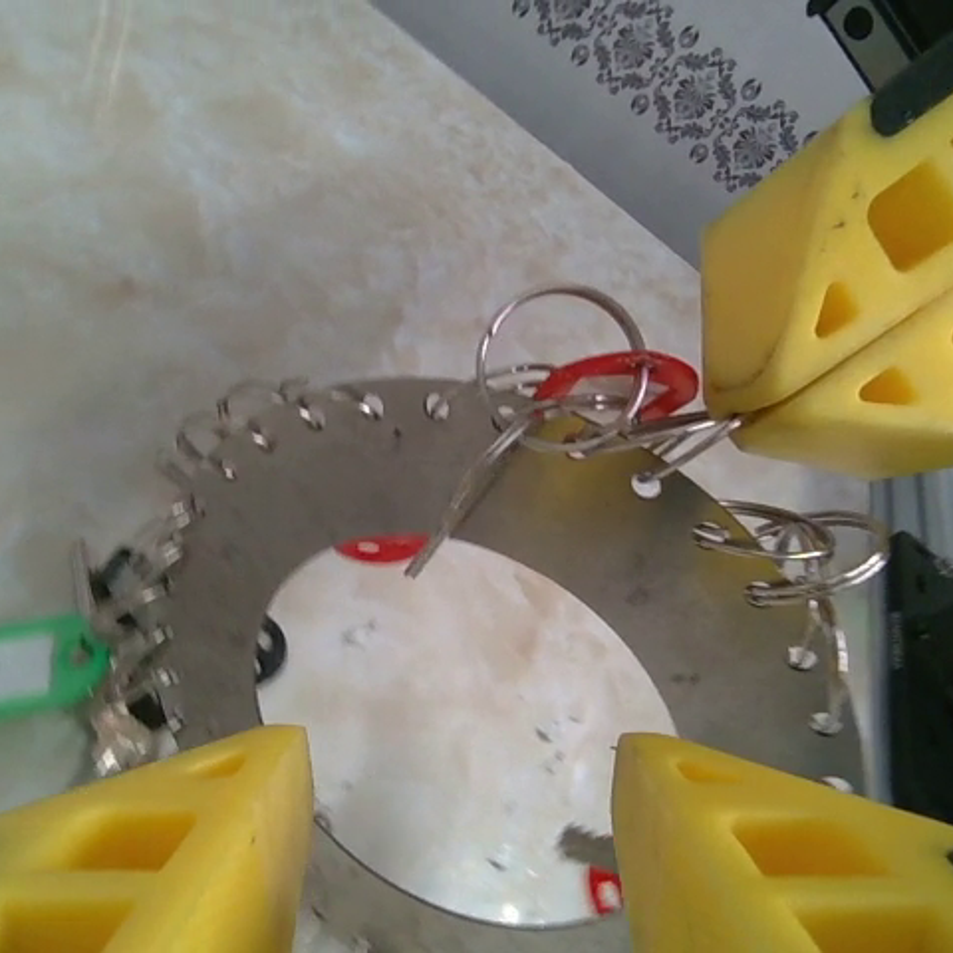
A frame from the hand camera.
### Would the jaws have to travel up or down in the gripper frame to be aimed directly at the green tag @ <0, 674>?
Down.

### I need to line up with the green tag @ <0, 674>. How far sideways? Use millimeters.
Left: 112mm.

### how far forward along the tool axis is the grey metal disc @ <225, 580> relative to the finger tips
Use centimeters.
5.9cm.

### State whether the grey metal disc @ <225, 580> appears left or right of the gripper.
Left.

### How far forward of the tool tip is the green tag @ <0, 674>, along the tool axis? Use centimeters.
7.8cm.

